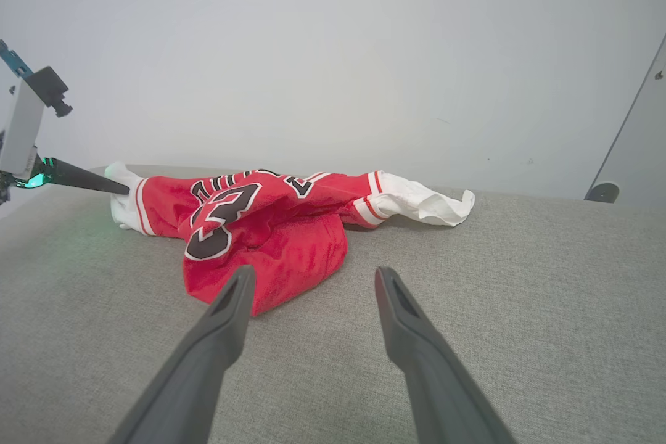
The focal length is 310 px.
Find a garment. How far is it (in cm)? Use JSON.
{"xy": [258, 217], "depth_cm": 25.4}
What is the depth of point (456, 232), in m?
0.307
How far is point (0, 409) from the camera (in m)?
0.236
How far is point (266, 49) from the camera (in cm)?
52.0
